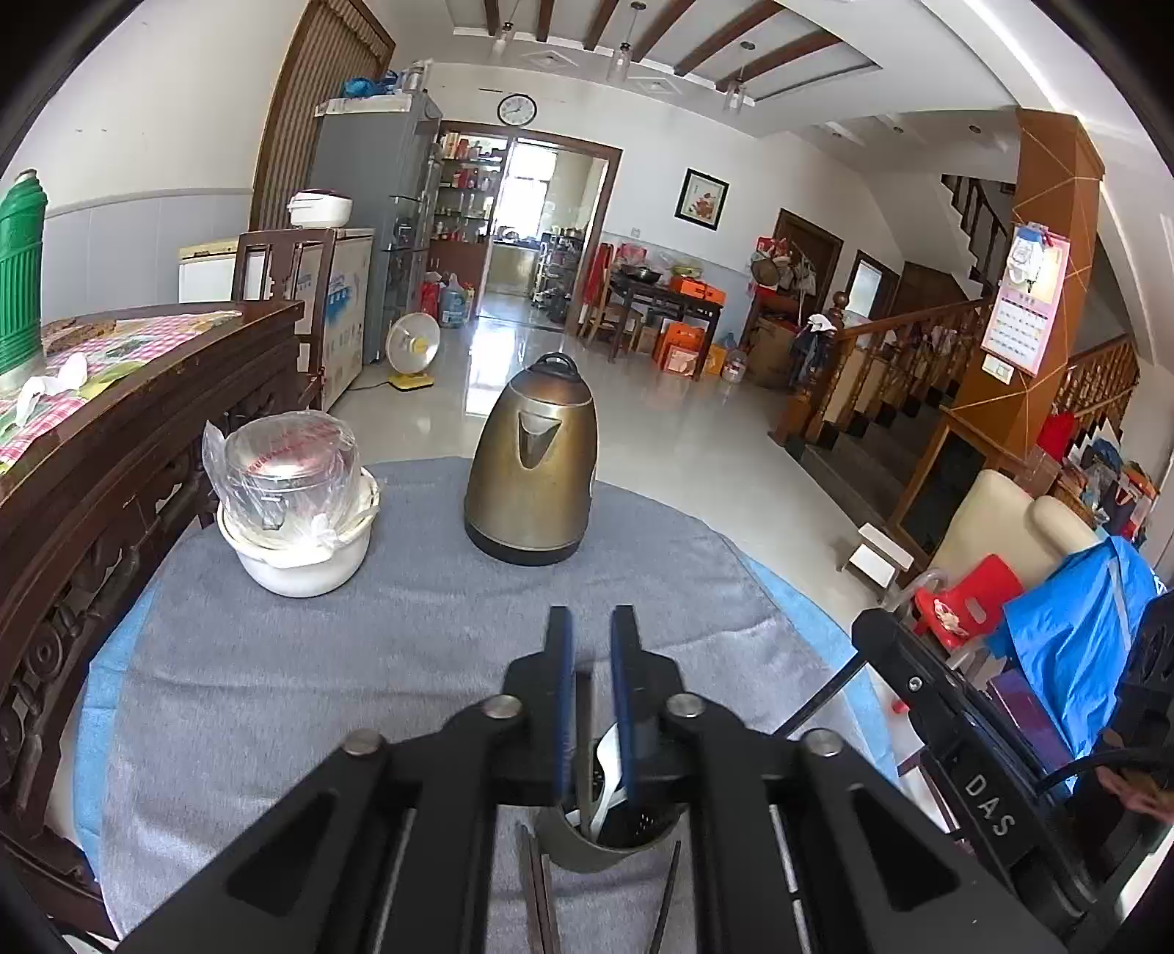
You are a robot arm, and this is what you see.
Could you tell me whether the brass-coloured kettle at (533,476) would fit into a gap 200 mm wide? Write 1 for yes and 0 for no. 1
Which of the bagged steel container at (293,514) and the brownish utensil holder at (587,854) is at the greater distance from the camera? The bagged steel container.
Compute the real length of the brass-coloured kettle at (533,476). About 245 mm.
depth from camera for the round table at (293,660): About 329 mm.
